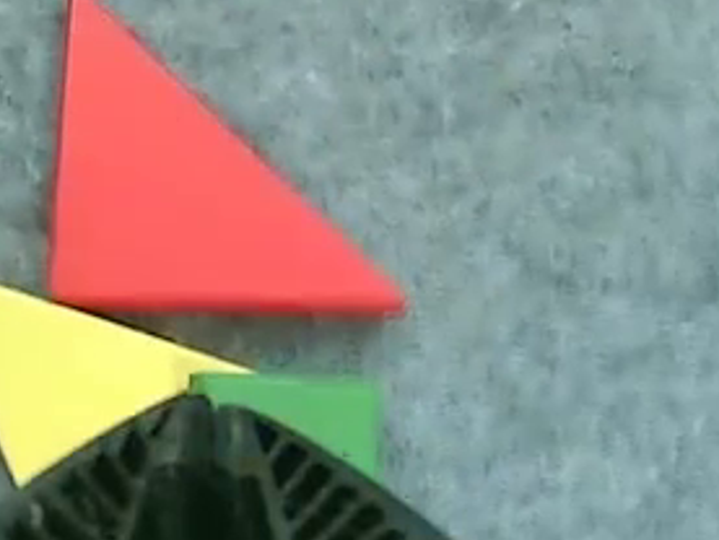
The yellow triangle at <55, 359> lies at roughly 21.4 centimetres from the camera.
From where the picture was taken, pixel <328, 159> is about 23.4 centimetres away.
The actual distance between pixel <338, 442> and the yellow triangle at <55, 359> is close to 5.4 centimetres.
